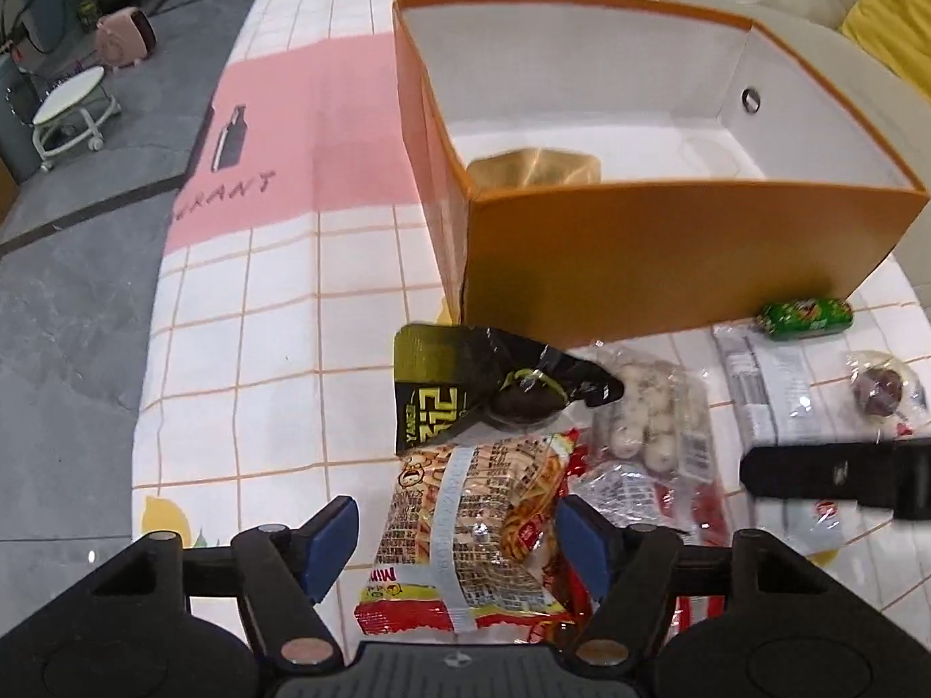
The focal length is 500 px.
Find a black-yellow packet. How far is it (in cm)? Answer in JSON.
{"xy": [447, 380], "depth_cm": 19.4}
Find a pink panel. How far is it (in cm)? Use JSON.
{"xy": [314, 132], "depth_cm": 34.4}
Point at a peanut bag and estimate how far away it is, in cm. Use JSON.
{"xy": [474, 530], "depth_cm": 16.3}
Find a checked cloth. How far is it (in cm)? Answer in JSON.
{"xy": [279, 313], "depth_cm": 26.8}
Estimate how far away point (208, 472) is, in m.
0.23
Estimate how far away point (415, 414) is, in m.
0.20
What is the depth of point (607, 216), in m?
0.17
